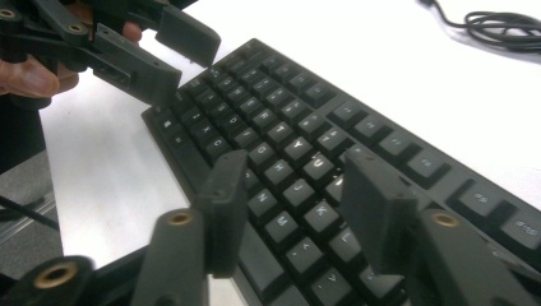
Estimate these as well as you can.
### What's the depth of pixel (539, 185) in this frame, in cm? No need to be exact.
15 centimetres

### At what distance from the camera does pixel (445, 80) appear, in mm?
203 millimetres

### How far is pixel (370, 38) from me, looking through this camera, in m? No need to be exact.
0.25 metres

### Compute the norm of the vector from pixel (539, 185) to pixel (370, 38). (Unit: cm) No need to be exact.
17 centimetres

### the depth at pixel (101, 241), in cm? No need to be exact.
19 centimetres

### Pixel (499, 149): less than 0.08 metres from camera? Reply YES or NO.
NO

